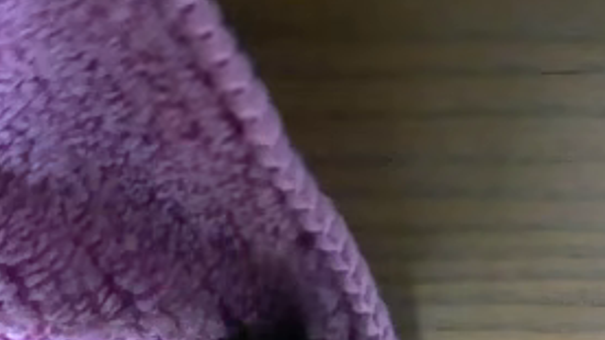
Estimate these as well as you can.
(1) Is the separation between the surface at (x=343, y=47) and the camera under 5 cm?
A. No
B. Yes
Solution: A
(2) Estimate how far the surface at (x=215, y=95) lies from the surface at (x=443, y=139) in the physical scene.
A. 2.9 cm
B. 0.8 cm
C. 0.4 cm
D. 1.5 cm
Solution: A
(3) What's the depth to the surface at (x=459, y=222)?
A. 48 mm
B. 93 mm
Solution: B
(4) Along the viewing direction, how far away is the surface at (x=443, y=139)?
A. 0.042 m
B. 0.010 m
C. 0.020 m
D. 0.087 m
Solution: D
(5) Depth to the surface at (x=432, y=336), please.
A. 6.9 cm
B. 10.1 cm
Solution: B
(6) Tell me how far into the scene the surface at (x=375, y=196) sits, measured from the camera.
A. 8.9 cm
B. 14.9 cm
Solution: A
